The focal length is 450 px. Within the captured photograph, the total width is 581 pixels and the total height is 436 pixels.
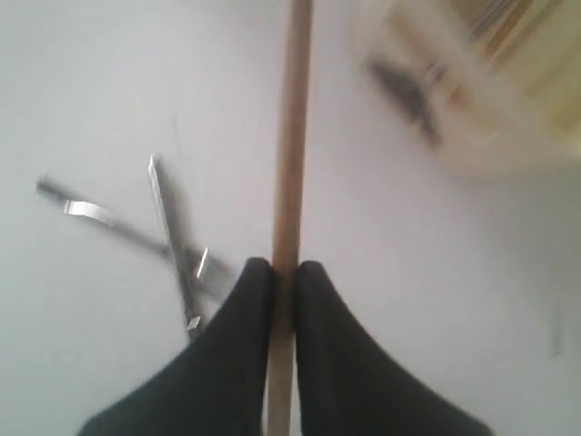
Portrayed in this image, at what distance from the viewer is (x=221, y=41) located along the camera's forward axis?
34.8 cm

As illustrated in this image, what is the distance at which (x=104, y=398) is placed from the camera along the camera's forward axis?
0.316 meters

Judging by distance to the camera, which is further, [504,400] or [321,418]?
[504,400]

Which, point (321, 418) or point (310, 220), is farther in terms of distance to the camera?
point (310, 220)

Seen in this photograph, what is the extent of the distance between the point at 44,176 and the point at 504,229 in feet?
1.133

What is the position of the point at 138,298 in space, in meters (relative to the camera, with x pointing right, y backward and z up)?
(-0.110, -0.327, -0.072)

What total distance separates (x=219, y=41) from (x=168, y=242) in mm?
159

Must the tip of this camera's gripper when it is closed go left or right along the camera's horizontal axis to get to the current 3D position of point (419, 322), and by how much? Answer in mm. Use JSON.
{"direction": "right", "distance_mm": 95}

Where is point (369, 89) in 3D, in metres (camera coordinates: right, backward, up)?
(0.062, -0.345, 0.085)

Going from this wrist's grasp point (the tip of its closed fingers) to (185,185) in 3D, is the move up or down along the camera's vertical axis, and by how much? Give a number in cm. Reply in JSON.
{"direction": "up", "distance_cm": 4.2}

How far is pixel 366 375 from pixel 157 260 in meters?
0.277

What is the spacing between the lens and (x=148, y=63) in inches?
13.69

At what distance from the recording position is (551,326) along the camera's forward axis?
32.6 centimetres

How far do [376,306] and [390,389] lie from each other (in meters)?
0.262

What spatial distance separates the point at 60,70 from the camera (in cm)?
34.8

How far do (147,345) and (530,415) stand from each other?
275 mm

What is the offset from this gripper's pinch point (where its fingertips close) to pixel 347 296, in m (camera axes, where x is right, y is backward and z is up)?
(0.043, -0.206, -0.039)

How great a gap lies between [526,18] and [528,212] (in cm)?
15.1

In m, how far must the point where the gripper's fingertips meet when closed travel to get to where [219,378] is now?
0.049

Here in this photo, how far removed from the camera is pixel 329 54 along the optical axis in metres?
0.346

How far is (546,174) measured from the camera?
33.8 cm

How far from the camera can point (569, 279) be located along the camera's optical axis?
0.331 meters

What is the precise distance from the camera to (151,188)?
0.337 meters

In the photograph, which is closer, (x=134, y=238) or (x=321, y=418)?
(x=321, y=418)

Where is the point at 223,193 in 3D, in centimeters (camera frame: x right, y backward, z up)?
(-4.9, -33.5, 0.4)
